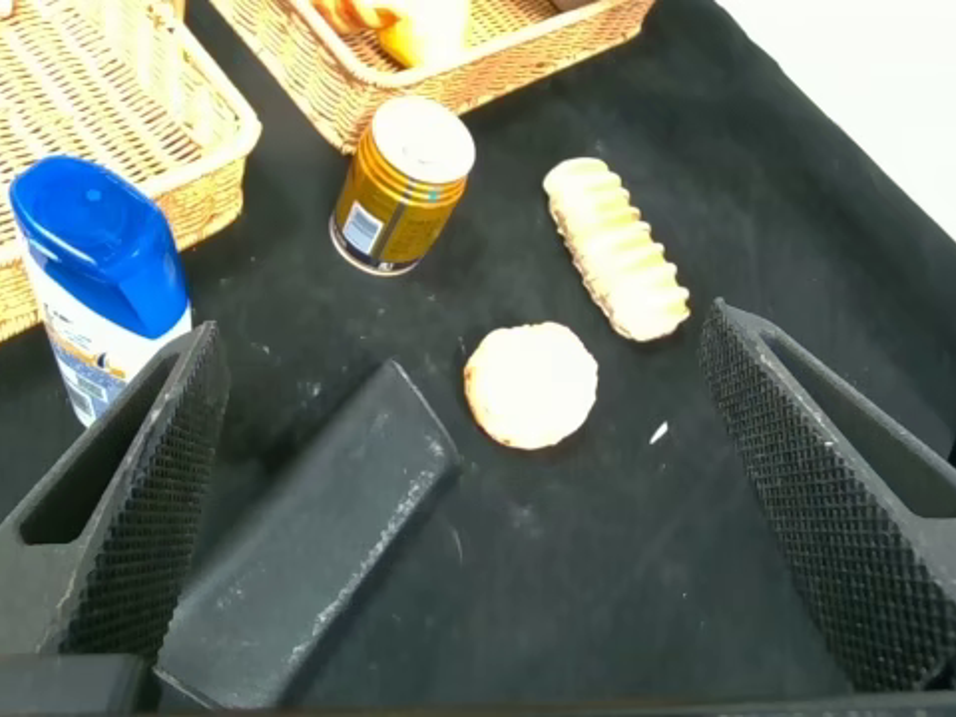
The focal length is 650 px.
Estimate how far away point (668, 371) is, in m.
0.46
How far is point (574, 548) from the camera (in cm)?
37.4
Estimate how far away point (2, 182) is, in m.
0.34
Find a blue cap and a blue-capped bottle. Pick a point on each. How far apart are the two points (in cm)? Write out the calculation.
Blue cap: at (94, 226), depth ≈ 18.4 cm
Blue-capped bottle: at (102, 265), depth ≈ 18.3 cm
Gap across the image ≈ 1.2 cm
Depth gap = 18.4 - 18.3 = 0.1 cm
Distance = sqrt(gap across the image^2 + depth gap^2) = sqrt(1.2^2 + 0.1^2) = 1.2 cm
